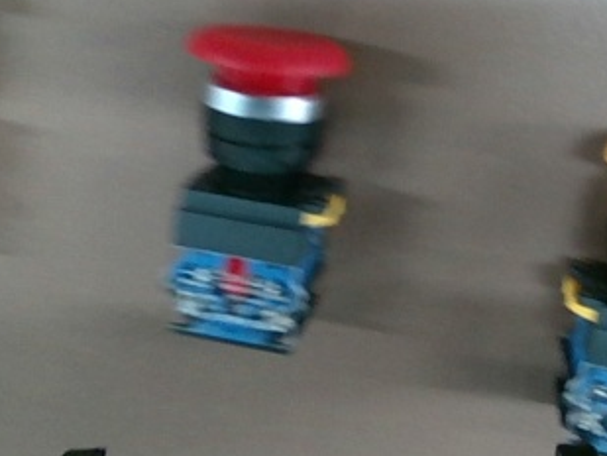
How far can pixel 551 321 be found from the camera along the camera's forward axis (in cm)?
21.0

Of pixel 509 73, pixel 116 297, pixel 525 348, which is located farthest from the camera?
pixel 116 297

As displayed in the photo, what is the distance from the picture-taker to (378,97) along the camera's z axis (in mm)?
202

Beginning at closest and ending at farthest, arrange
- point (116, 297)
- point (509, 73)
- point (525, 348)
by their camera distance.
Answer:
point (509, 73) < point (525, 348) < point (116, 297)

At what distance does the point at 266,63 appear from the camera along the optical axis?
17.5 centimetres

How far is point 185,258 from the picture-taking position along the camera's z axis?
0.20m

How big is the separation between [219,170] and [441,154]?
59 mm

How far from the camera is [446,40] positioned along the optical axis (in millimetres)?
194

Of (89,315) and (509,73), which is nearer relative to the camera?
(509,73)

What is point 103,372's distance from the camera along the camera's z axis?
0.803ft

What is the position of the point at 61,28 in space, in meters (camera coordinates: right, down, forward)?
(-0.066, -0.055, 0.214)

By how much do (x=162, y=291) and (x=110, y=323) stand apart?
0.79 inches

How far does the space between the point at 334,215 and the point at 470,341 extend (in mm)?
58

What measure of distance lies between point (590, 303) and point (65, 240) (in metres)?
0.15

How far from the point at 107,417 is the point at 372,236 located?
105 mm

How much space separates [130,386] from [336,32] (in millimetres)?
126

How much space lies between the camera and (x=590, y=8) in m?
0.18

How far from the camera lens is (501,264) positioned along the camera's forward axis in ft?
0.68

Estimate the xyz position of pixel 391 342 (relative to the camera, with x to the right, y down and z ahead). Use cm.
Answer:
(2.6, 3.3, 22.2)

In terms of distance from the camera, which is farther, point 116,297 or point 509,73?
point 116,297

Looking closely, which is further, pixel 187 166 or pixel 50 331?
pixel 50 331

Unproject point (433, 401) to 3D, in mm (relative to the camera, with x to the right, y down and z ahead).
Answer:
(39, 51, 225)

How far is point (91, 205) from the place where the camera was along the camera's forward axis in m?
0.23
